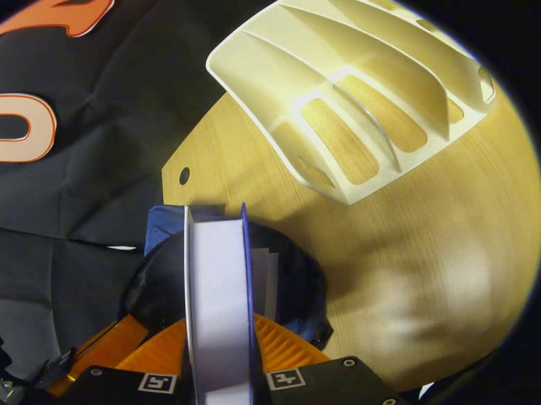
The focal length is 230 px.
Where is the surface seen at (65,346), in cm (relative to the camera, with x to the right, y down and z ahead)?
(-72.2, 62.1, 37.7)

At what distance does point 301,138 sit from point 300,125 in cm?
3.4

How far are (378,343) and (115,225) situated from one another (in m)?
0.849

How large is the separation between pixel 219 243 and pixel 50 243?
2.633 feet

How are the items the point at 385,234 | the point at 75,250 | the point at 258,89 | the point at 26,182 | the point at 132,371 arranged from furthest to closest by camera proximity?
the point at 75,250 → the point at 26,182 → the point at 258,89 → the point at 385,234 → the point at 132,371

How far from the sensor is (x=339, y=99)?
30.3 centimetres

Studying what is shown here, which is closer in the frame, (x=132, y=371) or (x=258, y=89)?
(x=132, y=371)

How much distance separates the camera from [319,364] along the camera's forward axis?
0.220 feet

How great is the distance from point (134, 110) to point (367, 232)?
536mm

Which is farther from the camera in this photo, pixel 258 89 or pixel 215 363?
pixel 258 89

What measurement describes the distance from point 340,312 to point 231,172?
0.351 m

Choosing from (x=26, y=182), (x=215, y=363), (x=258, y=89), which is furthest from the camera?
(x=26, y=182)

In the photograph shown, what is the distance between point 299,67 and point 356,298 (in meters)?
0.366

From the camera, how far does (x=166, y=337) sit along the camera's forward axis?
0.092 meters

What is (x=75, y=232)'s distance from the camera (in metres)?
0.556

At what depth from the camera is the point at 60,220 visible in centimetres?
49.2

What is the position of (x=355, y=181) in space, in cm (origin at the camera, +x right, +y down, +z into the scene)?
(11.3, -3.2, 27.8)

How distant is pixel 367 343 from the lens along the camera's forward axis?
0.213 meters

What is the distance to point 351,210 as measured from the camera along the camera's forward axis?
0.278 meters

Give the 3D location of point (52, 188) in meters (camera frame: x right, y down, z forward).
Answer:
(-0.626, -0.069, 0.419)

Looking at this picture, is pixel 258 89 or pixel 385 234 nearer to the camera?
pixel 385 234

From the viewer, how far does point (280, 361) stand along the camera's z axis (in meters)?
0.077

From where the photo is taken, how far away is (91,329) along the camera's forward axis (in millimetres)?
523
